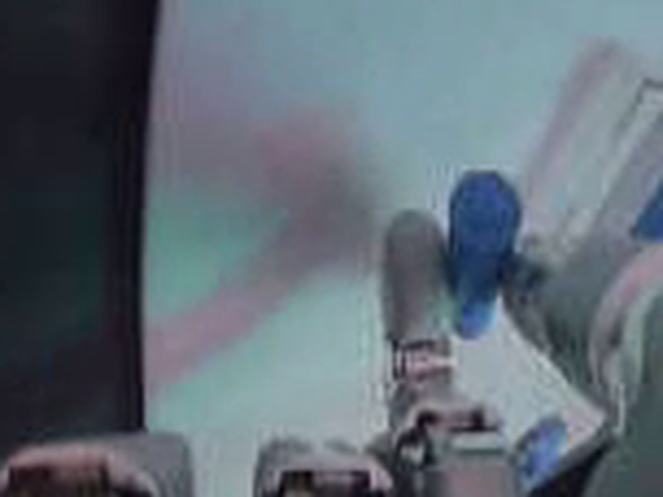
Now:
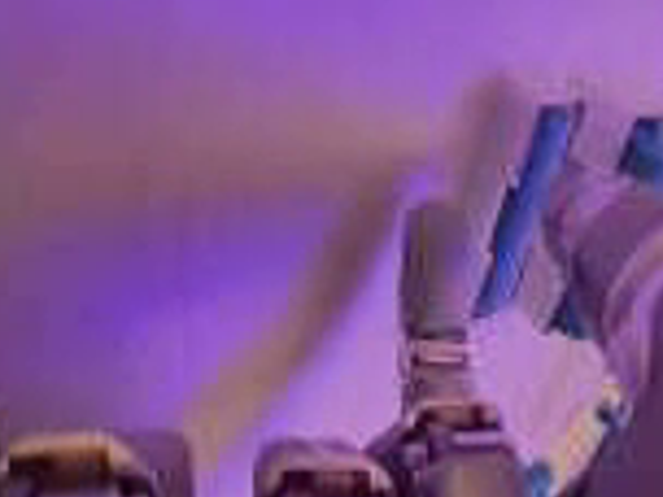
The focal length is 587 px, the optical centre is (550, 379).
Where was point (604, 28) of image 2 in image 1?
out of view
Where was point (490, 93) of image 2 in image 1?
[601, 57]
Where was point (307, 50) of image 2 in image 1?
out of view
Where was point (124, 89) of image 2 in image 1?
out of view
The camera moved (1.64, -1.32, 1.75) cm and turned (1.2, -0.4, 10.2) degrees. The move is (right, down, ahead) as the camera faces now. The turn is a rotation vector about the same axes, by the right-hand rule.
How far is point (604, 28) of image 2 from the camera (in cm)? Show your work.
In image 1: out of view, so can't triangulate
Depth ~ 14.8 cm
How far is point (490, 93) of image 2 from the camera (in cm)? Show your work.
In image 1: (601, 57)
Lens distortion: too large to triangulate
Depth ~ 13.0 cm
